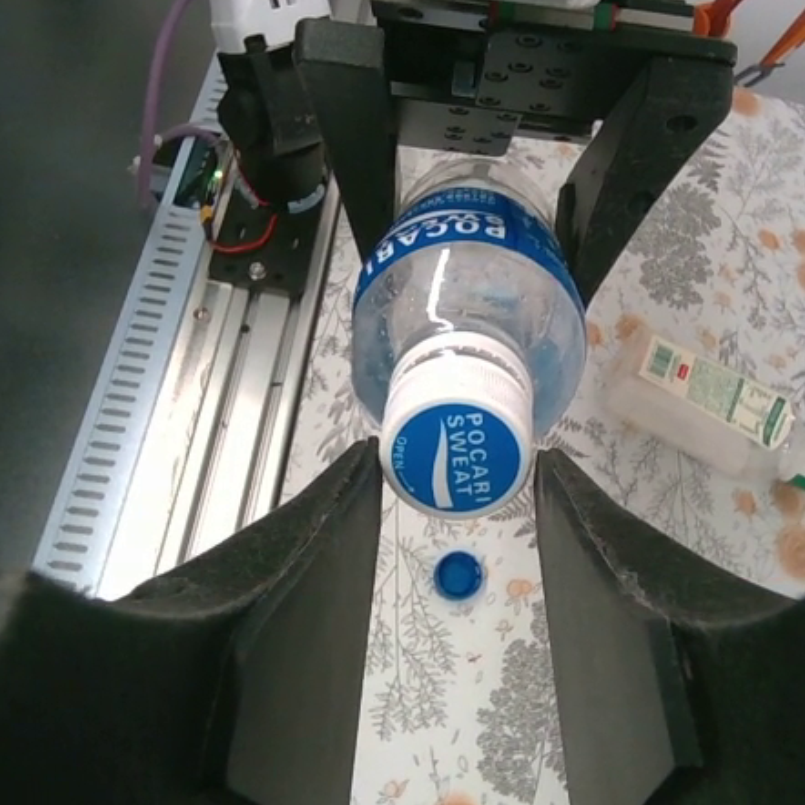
Input: In a left-right flipped copy of this picture, which side would the white-and-green bottle at (x=727, y=414) be on relative to the loose blue cap at (x=458, y=574), left or right?
Options: right | left
Output: left
Input: Suppose the robot picks up the blue-labelled bottle at (x=467, y=292), then the white-and-green bottle at (x=727, y=414). Which way does its hand move between the picks, right or left?
Options: right | left
Output: right
Input: Suppose a leash fixed at the camera lets a toy go as far as the blue-labelled bottle at (x=467, y=292) at most. Could the toy get to the loose blue cap at (x=458, y=574)?
Options: yes | no
Output: no
